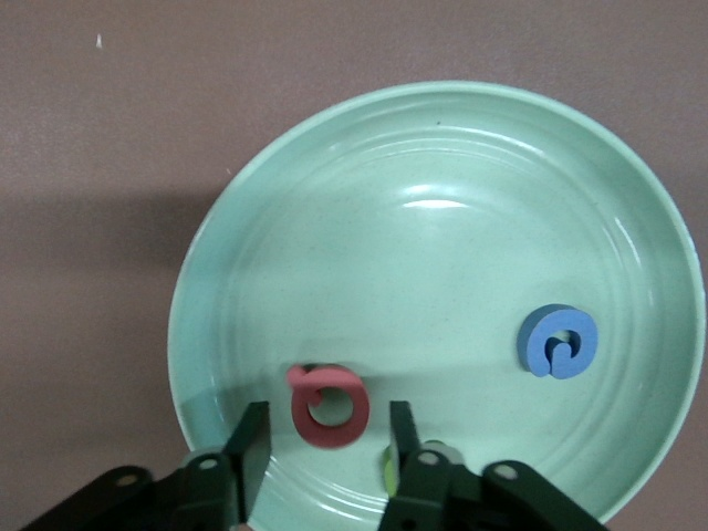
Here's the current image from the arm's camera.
measured depth of the plate near (443, 167):
16.2 centimetres
Euclidean the point at (456, 498)–the blue letter near (559, 340):
9.6 centimetres
spatial distance the plate near (443, 167) to the point at (610, 466):
14.1 centimetres
the blue letter near (559, 340) camera distance:
17.5 centimetres
depth reading for the red-pink letter near (328, 405):
17.6 centimetres
